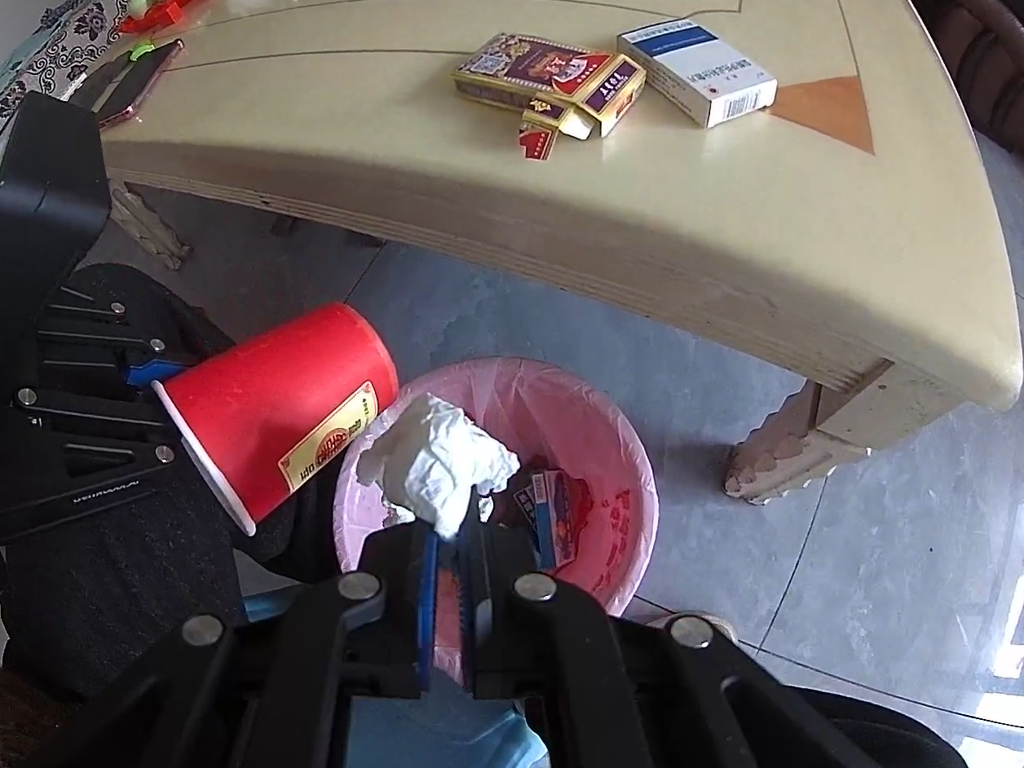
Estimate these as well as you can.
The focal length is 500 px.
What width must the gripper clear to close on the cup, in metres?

0.056m

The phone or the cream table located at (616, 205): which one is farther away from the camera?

the phone

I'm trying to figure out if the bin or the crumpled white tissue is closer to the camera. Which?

the crumpled white tissue

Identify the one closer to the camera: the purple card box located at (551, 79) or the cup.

the cup

